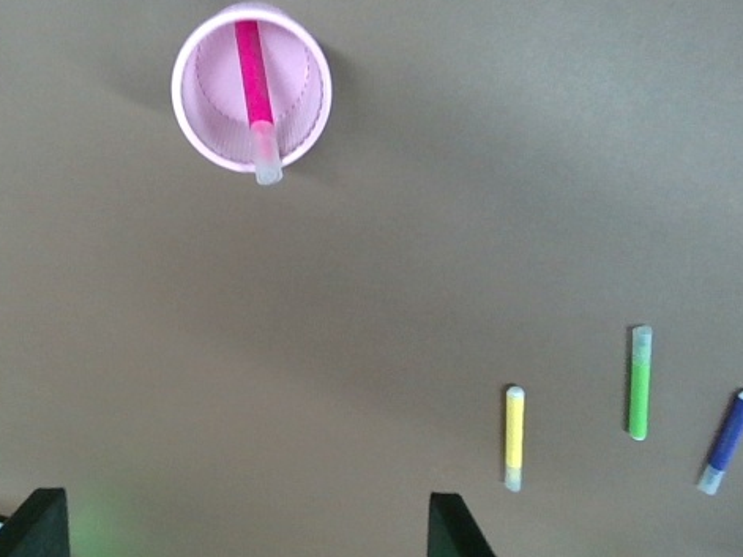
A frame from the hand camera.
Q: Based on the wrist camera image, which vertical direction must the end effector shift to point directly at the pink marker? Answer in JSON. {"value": "up"}
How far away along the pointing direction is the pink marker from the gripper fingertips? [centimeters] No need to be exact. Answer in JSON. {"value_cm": 24}
